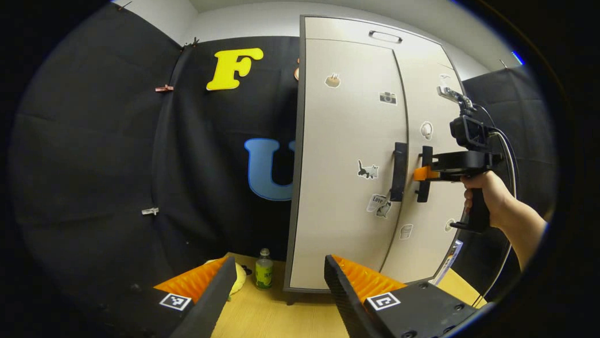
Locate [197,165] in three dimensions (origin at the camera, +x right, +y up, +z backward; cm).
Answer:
(-48.1, 1.9, -76.7)

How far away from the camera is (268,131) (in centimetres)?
80.7

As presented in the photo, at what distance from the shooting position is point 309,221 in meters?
0.415

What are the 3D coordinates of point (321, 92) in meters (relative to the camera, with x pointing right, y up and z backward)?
(0.053, 0.201, -0.395)

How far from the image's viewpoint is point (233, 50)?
0.759m

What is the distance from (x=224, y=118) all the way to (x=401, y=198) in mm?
796

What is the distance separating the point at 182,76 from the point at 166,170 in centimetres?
58.7

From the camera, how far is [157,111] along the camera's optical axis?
0.652 m

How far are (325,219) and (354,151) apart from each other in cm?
18.8

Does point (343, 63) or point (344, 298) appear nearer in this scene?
point (344, 298)

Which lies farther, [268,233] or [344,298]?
[268,233]

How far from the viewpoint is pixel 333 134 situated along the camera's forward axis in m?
0.399

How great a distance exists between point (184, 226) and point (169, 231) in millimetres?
103

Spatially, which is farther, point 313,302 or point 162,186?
point 162,186

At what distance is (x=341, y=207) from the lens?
40.9 centimetres

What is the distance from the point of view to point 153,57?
1.668 feet

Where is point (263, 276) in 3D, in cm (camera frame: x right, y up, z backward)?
(-11.8, -43.2, -54.0)

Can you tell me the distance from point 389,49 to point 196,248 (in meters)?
1.328

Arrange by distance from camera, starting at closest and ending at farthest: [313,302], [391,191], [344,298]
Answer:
1. [344,298]
2. [391,191]
3. [313,302]

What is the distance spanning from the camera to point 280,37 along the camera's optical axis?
77.8 cm

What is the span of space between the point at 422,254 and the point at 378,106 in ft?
1.582

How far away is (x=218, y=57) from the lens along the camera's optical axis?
2.466ft

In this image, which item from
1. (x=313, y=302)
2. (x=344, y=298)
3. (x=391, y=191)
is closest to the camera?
(x=344, y=298)
